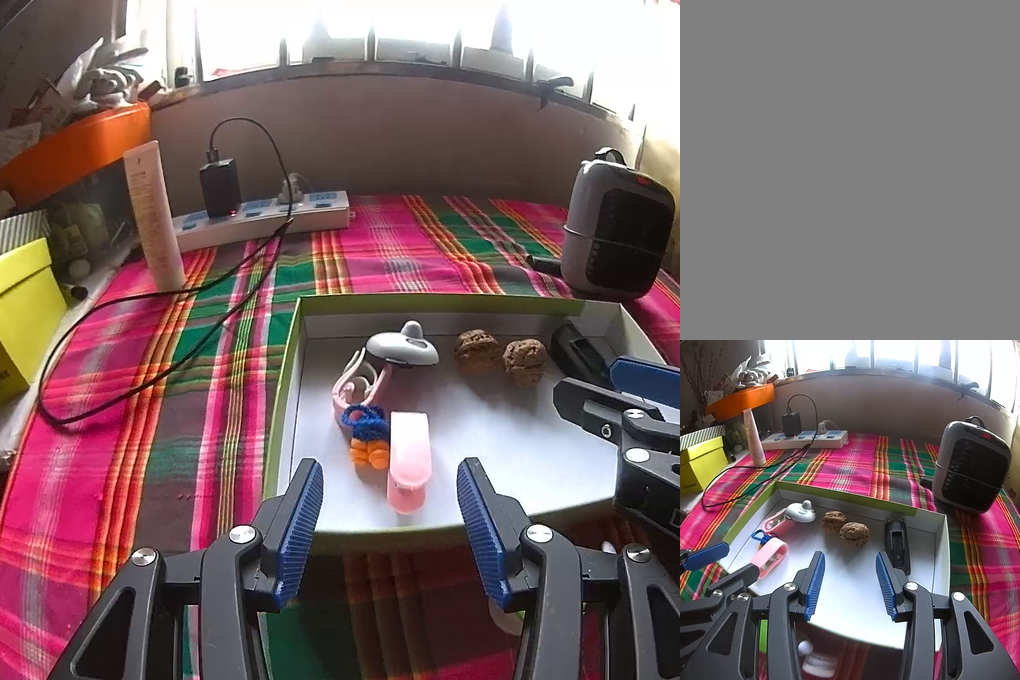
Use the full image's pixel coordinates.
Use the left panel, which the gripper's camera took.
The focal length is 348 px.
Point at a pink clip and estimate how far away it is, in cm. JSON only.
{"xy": [411, 458], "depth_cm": 14.5}
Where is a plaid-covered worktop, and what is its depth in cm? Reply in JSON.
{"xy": [390, 249], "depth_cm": 33.2}
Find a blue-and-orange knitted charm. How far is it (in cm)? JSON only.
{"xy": [367, 433], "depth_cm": 16.1}
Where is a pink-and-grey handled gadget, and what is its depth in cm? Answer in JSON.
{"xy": [390, 355], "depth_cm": 18.7}
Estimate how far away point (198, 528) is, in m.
0.140
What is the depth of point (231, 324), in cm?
24.3
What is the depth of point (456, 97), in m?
0.416
